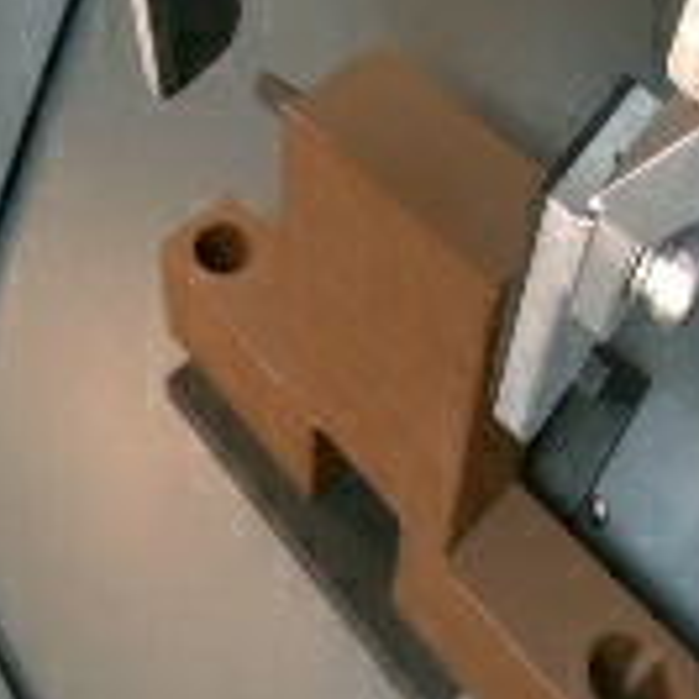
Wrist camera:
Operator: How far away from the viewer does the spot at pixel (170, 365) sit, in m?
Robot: 0.319m
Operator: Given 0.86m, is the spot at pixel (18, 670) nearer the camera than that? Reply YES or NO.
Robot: YES
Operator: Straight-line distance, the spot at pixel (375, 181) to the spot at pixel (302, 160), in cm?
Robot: 2.2cm
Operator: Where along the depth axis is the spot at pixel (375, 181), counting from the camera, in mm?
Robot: 169mm
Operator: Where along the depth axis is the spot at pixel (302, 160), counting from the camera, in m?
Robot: 0.184m
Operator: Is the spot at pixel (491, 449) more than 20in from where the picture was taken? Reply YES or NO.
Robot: NO
